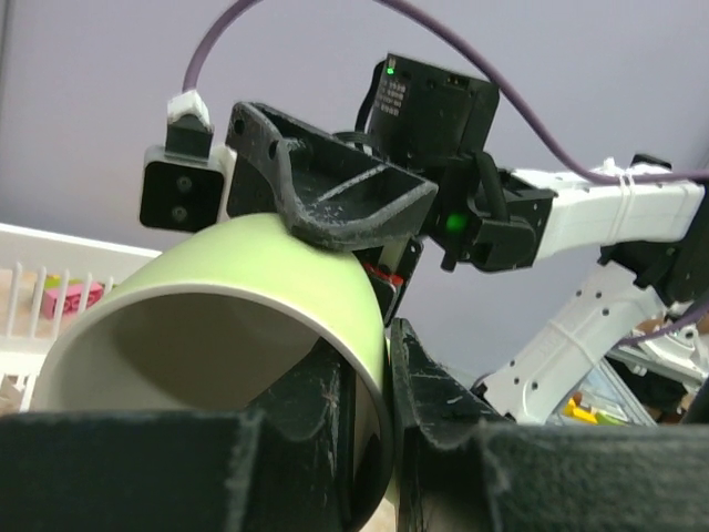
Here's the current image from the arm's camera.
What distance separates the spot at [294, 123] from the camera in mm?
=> 210
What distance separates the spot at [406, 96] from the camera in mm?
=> 264
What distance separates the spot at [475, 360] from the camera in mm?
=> 859
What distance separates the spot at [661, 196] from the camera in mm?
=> 387
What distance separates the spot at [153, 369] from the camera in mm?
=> 148
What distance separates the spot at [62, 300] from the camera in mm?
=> 502
